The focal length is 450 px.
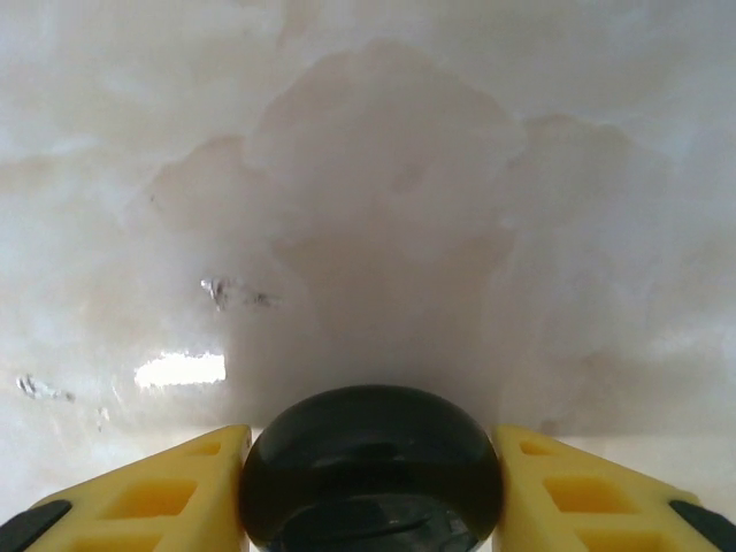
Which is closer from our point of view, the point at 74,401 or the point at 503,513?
the point at 503,513

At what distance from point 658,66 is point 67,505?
0.115m

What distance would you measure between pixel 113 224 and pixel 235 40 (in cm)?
4.2

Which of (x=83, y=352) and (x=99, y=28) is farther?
(x=83, y=352)

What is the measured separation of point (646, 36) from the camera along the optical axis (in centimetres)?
7.5

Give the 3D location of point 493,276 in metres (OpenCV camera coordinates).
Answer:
(0.025, -0.001, 0.089)

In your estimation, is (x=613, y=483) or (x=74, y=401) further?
(x=74, y=401)

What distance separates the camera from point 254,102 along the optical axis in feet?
0.264

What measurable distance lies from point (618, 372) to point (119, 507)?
0.095m

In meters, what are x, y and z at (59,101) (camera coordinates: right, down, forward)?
(-0.056, -0.033, 0.081)

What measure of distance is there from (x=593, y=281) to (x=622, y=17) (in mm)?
46

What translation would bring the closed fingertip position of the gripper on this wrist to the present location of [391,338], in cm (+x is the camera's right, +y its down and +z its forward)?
(0.4, -2.3, 0.1)

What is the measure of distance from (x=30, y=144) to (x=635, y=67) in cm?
11.0

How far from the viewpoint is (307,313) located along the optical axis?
93mm

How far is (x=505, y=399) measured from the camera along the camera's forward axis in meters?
0.098

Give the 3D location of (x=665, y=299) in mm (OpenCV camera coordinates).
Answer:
(59, 4, 89)

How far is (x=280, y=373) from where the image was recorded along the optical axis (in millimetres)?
97

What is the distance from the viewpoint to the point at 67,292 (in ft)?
0.306

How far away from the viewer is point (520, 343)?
9.3 centimetres

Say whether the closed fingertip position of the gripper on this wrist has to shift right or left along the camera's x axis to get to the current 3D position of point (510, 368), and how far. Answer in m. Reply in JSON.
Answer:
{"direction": "right", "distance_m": 0.029}

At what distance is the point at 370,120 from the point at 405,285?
0.032m

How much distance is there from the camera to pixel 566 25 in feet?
0.245

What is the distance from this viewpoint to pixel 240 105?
0.264ft

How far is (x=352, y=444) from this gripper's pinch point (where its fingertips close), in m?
0.023
